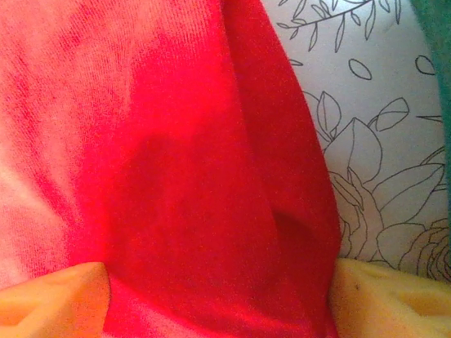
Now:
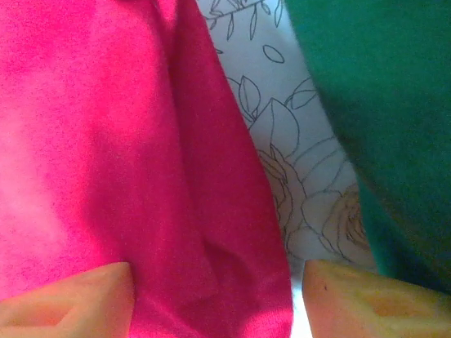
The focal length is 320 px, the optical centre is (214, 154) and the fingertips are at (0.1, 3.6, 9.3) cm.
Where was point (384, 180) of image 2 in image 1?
out of view
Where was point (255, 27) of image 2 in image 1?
[341, 38]
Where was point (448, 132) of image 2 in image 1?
out of view
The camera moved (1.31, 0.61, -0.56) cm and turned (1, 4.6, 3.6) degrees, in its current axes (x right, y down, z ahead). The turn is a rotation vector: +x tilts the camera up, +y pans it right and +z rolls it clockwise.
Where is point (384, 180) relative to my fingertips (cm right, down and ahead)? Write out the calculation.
Match in image 1: out of view, so can't triangulate
Estimated depth: about 8.6 cm
Right of the camera = (x - centre x) * depth / focal length = (384 - 214) * 8.6 / 320 = 4.6 cm
Down from the camera = (y - centre y) * depth / focal length = (180 - 154) * 8.6 / 320 = 0.7 cm
Offset = (right, down, depth) - fingertips = (4.6, 0.7, 8.6) - (0.1, 3.6, 9.3) = (4.5, -2.9, -0.7) cm
Between the fingers? no
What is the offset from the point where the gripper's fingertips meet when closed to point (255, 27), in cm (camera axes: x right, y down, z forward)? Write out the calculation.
Match in image 1: (341, 38)
Lens distortion: small
With the camera's turn undone = (341, 38) rotated by (-1, -4.6, -3.6) degrees = (304, 41)
Parallax in x = 304 - 255 = 49 px
Pixels from centre = 304 - 214 = 90 px
Depth = (focal length * move right - pixels from centre * move ahead) / parallax = (320 * 1.31 - 90 * (-0.56)) / 49 = (419.2 - (-50.4)) / 49 = 469.6 / 49 = 9.6 cm
Right of the camera = (x - centre x) * depth / focal length = (255 - 214) * 9.6 / 320 = 1.2 cm
Down from the camera = (y - centre y) * depth / focal length = (27 - 154) * 9.6 / 320 = -3.8 cm
Offset = (right, down, depth) - fingertips = (1.2, -3.8, 9.6) - (0.1, 3.6, 9.3) = (1.1, -7.4, 0.3) cm
Between the fingers? no
